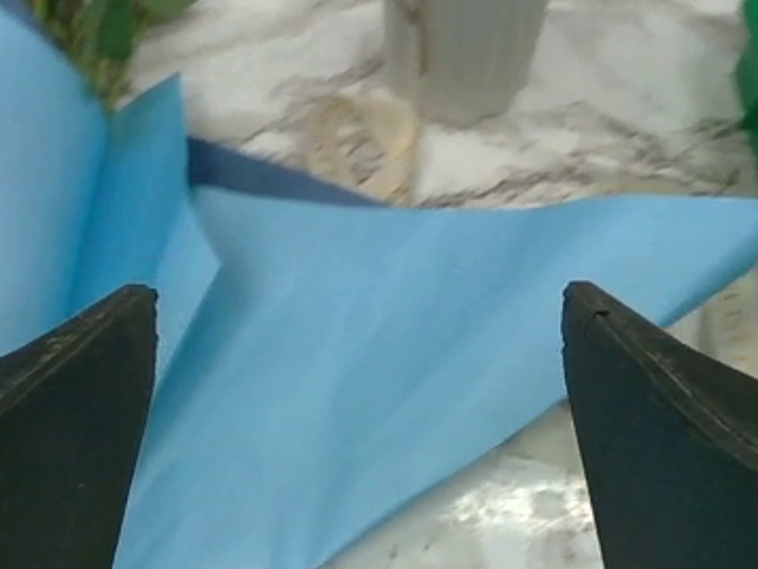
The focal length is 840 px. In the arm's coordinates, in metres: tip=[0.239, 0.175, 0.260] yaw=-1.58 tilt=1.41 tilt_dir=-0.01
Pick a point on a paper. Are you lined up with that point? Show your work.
Paper: at (353, 351)
Spot straight below the gripper: (379, 517)
Offset right in the picture ≈ -0.011 m
Offset up in the picture ≈ 0.070 m
Picture right, in the arm's axes = (cos(yaw), sin(yaw)) = (cos(-1.58), sin(-1.58)) = (-0.009, -1.000)
Picture up, in the arm's axes = (-sin(yaw), cos(yaw)) = (1.000, -0.009)
Move = offset right × picture right + offset up × picture up = -0.011 × (-0.009, -1.000) + 0.070 × (1.000, -0.009) = (0.070, 0.010) m
New position = tip + move = (0.239, 0.175) + (0.070, 0.010) = (0.309, 0.185) m
Length of the move = √(0.070² + 0.010²) = 0.071 m
Lined up (within 0.02 m)? 0.071 ≥ 0.02, so no
